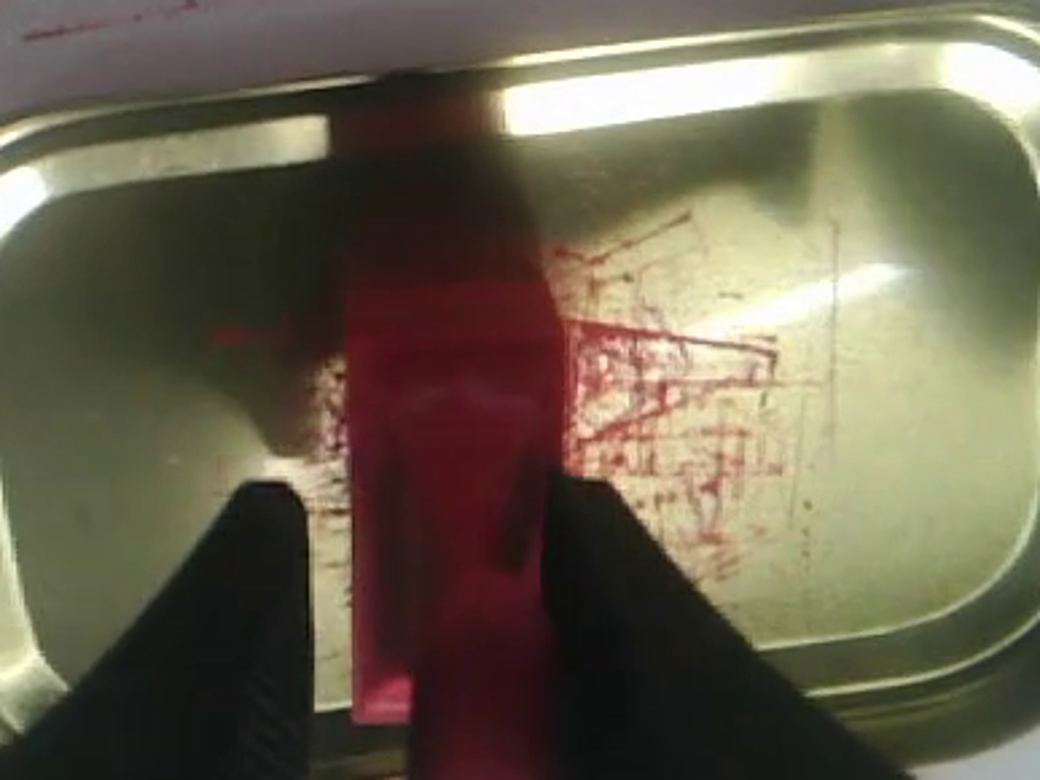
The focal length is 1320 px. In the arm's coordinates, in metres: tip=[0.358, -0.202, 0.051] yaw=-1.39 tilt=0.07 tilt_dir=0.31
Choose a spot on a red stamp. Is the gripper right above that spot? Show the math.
Red stamp: at (450, 415)
Going straight down, the gripper lands at: (423, 575)
Error right in the picture ≈ 0.003 m
Error up in the picture ≈ 0.014 m
Picture right, in the arm's axes = (cos(yaw), sin(yaw)) = (cos(-1.39), sin(-1.39)) = (0.180, -0.984)
Picture up, in the arm's axes = (-sin(yaw), cos(yaw)) = (0.984, 0.180)
Move = error right × picture right + error up × picture up = 0.003 × (0.180, -0.984) + 0.014 × (0.984, 0.180) = (0.014, 0.000) m
Target = tip + move = (0.358, -0.202) + (0.014, 0.000) = (0.372, -0.202) m
Distance to move = √(0.014² + 0.000²) = 0.014 m
Lined up (within 0.02 m)? 0.014 < 0.02, so yes
